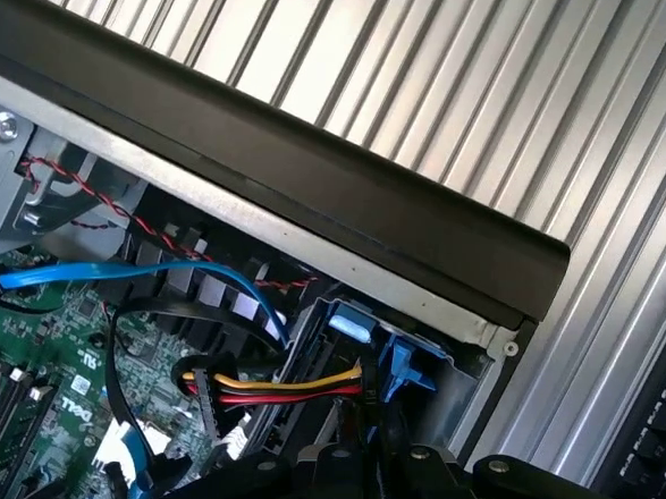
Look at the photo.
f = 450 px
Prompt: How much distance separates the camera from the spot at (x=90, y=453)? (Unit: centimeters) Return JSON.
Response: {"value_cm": 32.9}

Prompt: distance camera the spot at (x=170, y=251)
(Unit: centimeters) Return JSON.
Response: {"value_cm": 23.6}

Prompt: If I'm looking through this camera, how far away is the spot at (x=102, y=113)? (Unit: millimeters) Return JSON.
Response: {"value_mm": 175}

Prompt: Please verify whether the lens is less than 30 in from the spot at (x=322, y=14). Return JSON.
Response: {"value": true}

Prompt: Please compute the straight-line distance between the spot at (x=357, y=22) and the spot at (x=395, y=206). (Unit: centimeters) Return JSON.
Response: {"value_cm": 23.9}

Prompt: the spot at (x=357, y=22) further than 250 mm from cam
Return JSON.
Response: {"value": true}

